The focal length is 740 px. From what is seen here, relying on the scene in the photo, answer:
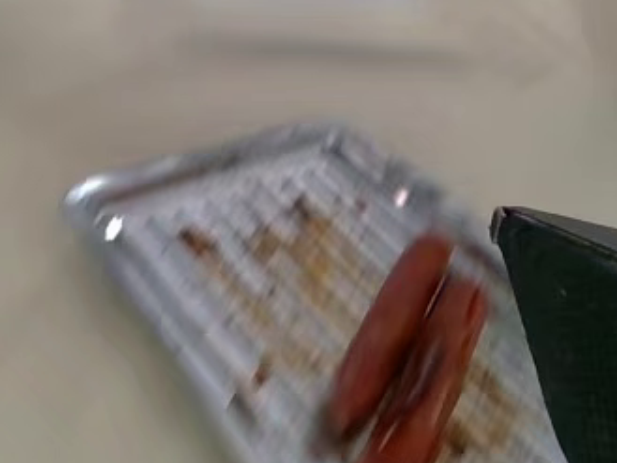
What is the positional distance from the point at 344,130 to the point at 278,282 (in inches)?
3.74

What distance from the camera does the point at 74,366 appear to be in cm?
21.3

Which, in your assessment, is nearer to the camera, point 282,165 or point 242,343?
point 242,343

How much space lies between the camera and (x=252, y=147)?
0.295 m

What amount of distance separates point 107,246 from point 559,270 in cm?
18.1

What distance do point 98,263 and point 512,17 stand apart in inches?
14.01

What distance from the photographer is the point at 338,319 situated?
250 millimetres

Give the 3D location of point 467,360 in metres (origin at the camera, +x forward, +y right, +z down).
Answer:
(0.231, 0.047, 0.038)

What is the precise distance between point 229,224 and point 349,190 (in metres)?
0.057

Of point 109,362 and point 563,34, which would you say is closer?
point 109,362

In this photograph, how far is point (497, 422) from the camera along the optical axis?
0.757 ft

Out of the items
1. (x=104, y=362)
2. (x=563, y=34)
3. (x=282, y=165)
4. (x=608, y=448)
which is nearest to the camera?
(x=608, y=448)

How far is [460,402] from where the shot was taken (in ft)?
0.755

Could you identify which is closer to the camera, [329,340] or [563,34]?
[329,340]

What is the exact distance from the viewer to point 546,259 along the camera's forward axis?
93 millimetres

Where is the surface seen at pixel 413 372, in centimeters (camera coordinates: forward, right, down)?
(22.3, 3.0, 4.0)

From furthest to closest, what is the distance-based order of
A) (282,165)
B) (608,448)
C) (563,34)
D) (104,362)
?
(563,34)
(282,165)
(104,362)
(608,448)

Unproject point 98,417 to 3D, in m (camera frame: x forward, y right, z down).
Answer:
(0.204, -0.058, 0.052)

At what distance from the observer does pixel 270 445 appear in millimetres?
209

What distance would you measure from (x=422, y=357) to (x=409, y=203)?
8.9 cm

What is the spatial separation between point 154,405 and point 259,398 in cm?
3.1

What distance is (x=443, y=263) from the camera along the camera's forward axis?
0.262 m

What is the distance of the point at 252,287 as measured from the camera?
0.250m
